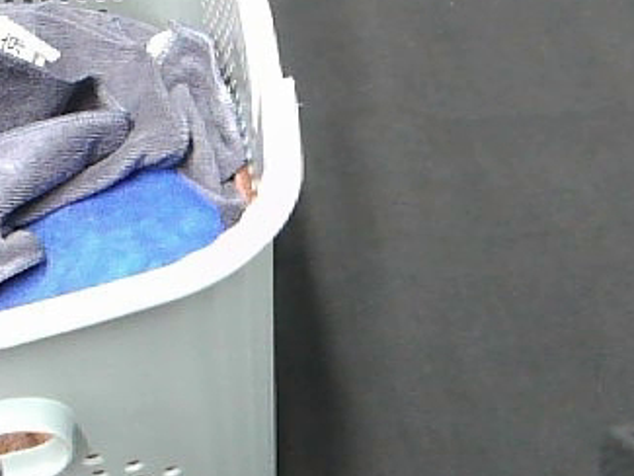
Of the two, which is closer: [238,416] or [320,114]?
[238,416]

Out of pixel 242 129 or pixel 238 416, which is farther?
pixel 242 129

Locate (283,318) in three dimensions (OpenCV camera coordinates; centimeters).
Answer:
(-1.6, 3.8, 44.8)

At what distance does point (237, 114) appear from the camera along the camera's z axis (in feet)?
1.484

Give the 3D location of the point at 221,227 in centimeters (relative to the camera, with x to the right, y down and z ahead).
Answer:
(-4.1, -0.5, 41.1)

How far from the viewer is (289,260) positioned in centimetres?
47.3

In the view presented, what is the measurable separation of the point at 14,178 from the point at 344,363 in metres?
0.163

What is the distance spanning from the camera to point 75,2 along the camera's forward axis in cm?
55.6

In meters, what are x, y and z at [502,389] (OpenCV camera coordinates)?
(0.081, 0.066, 0.424)

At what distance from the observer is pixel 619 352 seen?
43.8 cm

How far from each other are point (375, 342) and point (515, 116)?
0.180m

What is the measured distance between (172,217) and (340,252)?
0.331ft

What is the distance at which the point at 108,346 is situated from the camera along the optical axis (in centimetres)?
22.9

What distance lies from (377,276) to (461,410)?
3.24 inches

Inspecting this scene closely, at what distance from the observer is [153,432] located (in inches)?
10.57

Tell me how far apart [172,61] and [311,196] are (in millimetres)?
99

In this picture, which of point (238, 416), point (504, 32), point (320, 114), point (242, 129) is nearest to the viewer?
point (238, 416)

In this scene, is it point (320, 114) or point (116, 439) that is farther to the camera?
point (320, 114)

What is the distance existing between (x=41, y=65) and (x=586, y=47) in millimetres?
340

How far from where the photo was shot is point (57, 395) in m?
0.239

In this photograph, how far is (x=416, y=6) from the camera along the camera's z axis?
2.038 feet

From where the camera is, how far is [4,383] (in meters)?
0.228

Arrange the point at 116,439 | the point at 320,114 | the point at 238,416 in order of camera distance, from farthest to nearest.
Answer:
the point at 320,114 → the point at 238,416 → the point at 116,439
